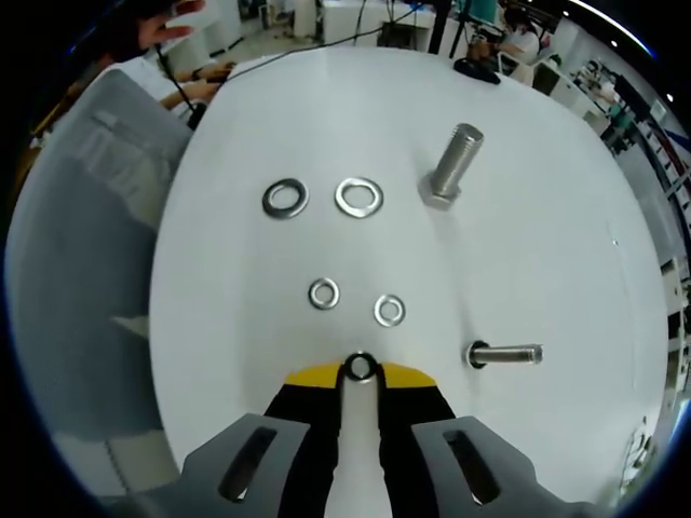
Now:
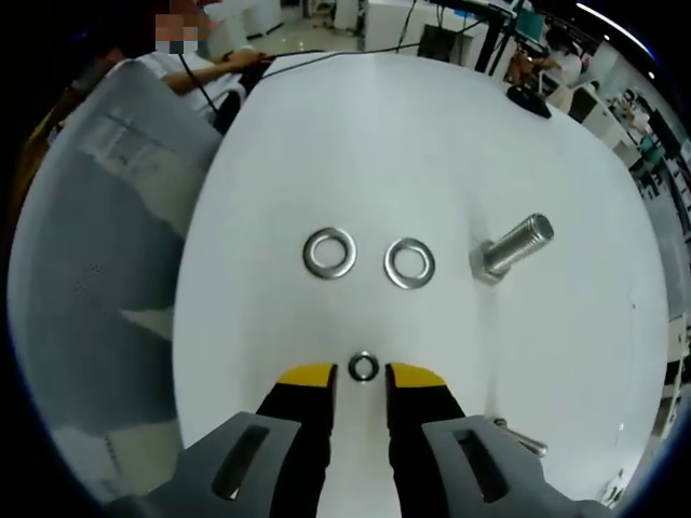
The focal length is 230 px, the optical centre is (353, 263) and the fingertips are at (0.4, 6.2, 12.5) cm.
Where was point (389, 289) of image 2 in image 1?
[342, 220]
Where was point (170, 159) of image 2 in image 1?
[147, 158]
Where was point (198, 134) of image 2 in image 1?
[172, 130]
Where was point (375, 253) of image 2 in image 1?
[326, 191]
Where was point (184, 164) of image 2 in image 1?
[159, 163]
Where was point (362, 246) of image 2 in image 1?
[313, 188]
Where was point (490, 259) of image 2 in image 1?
[436, 182]
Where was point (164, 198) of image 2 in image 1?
[142, 199]
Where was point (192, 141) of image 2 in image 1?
[167, 137]
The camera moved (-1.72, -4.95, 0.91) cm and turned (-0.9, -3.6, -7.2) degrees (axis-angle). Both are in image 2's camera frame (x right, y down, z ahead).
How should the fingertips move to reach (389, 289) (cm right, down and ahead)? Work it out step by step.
Match in image 1: (342, 220)
Lens distortion: small
With the camera's turn undone = (342, 220) rotated by (0.9, 3.6, 7.2) degrees = (362, 216)
Shift in y = 216 - 289 = -73 px
Pixels from centre = 216 - 263 = -47 px
Depth = (focal length * move down - pixels from centre * move ahead) / shift = (230 * (-4.95) - (-47) * 0.91) / (-73) = (-1138.5 - (-42.77)) / (-73) = -1095.73 / (-73) = 15.0 cm
Right of the camera = (x - centre x) * depth / focal length = (389 - 353) * 15.0 / 230 = 2.3 cm
Down from the camera = (y - centre y) * depth / focal length = (289 - 263) * 15.0 / 230 = 1.7 cm
From the fingertips = (right, down, depth) - fingertips = (2.3, 1.7, 15.0) - (0.4, 6.2, 12.5) = (1.9, -4.5, 2.5) cm
Would closing now pinch that exact spot? no
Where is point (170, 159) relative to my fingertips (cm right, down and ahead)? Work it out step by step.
Match in image 1: (147, 158)
Lens distortion: too large to triangulate
Estimated depth ≈ 15.0 cm
Right of the camera ≈ -17.6 cm
Down from the camera ≈ -10.1 cm
From the fingertips = (right, down, depth) - fingertips = (-17.6, -10.1, 15.0) - (0.4, 6.2, 12.5) = (-18.0, -16.3, 2.5) cm
Would closing now pinch that exact spot? no
